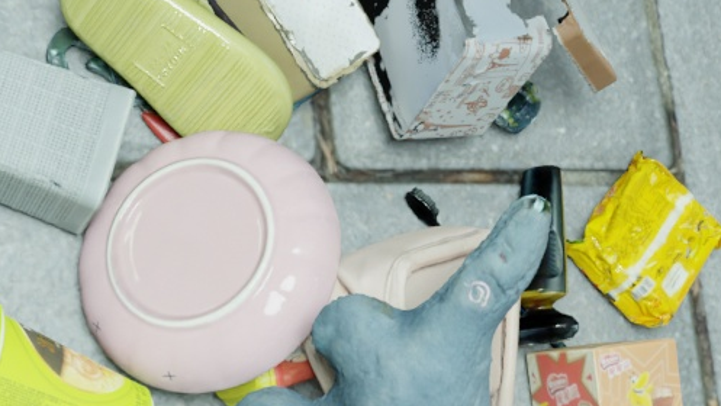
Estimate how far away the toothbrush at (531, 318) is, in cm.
107.3
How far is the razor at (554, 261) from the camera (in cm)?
106.6
